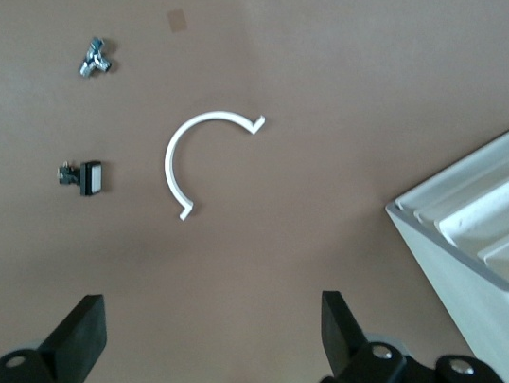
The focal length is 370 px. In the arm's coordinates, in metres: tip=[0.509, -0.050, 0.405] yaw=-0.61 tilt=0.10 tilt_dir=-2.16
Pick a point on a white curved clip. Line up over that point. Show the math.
White curved clip: pixel (230, 117)
Spot straight below the gripper: (231, 151)
Offset right in the image: about -0.001 m
Offset up in the image: about 0.053 m
Image right, in the arm's axes = (cos(yaw), sin(yaw)) = (cos(-0.61), sin(-0.61)) = (0.820, -0.573)
Image up, in the arm's axes = (-sin(yaw), cos(yaw)) = (0.573, 0.820)
Move = offset right * image right + offset up * image up = -0.001 * (0.820, -0.573) + 0.053 * (0.573, 0.820) = (0.030, 0.044) m
New position = tip + move = (0.509, -0.050) + (0.030, 0.044) = (0.539, -0.006) m
Distance to move = sqrt(0.030^2 + 0.044^2) = 0.053 m
Lined up already (within 0.02 m)? 0.053 >= 0.02, so no
